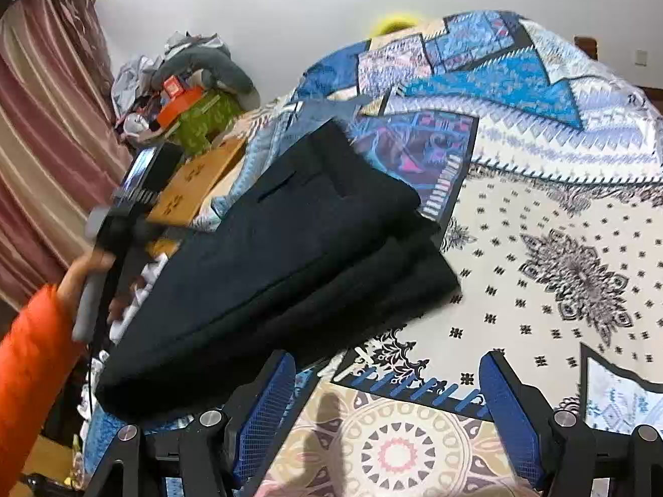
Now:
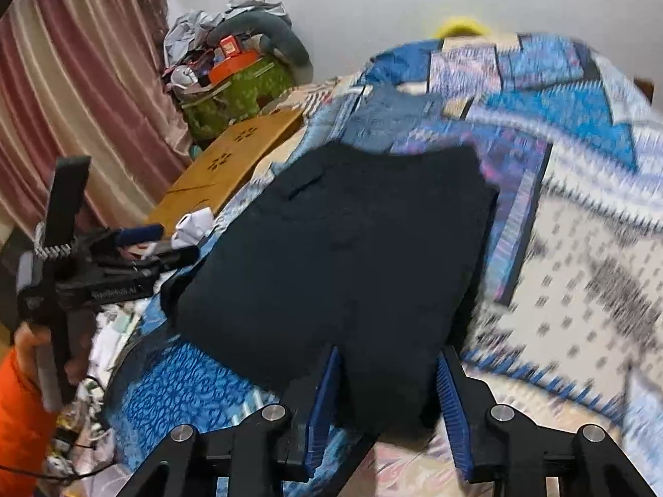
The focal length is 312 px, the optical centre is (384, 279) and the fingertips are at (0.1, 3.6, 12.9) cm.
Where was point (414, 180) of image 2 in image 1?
[316, 194]
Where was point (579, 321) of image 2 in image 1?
[512, 313]
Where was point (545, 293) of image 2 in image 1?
[466, 286]
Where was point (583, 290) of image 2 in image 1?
[517, 275]
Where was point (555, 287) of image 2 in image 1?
[480, 278]
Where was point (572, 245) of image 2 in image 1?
[504, 225]
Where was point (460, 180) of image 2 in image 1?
[355, 185]
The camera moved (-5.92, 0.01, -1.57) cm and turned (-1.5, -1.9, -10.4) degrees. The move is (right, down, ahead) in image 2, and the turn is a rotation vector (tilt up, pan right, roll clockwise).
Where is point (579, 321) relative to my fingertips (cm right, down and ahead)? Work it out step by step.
Match in image 1: (512, 313)
Lens distortion: too large to triangulate
Estimated depth ≈ 17.4 cm
Right of the camera ≈ 12.8 cm
Down from the camera ≈ 2.8 cm
Offset = (right, down, depth) − fingertips = (12.8, 2.8, 17.4) − (0.1, 3.6, 12.9) = (12.7, -0.8, 4.5) cm
If I closed now, would that point be between the fingertips? no
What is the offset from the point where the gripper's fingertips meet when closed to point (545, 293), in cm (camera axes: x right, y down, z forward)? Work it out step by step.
Match in image 1: (466, 286)
Lens distortion: too large to triangulate
Estimated depth ≈ 19.1 cm
Right of the camera ≈ 11.0 cm
Down from the camera ≈ 0.9 cm
Offset = (right, down, depth) − fingertips = (11.0, 0.9, 19.1) − (0.1, 3.6, 12.9) = (10.9, -2.7, 6.2) cm
If I closed now, would that point be between the fingertips? no
